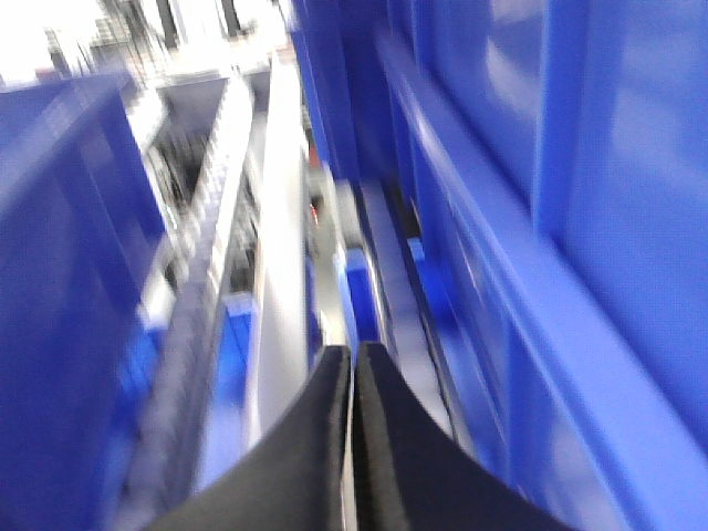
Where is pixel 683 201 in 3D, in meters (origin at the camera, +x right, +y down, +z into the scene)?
(0.069, -0.010, 0.115)

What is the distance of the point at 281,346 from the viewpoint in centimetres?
36.0

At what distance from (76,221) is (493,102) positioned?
25.9cm

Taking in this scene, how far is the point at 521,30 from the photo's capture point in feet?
0.623

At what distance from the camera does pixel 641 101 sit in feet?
0.404

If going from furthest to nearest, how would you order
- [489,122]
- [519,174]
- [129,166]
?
[129,166] → [489,122] → [519,174]

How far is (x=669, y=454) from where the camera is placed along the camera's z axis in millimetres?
114

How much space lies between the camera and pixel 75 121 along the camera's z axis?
34.4 centimetres

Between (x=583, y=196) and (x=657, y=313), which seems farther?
(x=583, y=196)

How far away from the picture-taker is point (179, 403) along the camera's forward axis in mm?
372

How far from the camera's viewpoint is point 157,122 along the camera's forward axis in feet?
2.919

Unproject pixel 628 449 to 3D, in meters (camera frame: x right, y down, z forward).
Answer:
(0.058, 0.042, 0.116)

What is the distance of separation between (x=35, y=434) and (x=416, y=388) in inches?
8.40

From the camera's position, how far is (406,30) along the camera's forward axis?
16.03 inches

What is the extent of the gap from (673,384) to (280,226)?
0.382 metres

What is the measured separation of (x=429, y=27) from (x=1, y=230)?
0.250 m

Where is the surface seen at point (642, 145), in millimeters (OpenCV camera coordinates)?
(65, -23, 126)

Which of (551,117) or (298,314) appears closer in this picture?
(551,117)

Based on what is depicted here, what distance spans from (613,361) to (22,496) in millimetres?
270

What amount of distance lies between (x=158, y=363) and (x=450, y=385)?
0.211 metres

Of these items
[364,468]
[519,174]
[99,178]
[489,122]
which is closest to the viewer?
[364,468]

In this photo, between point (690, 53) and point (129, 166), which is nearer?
point (690, 53)

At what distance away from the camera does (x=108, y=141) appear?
399mm
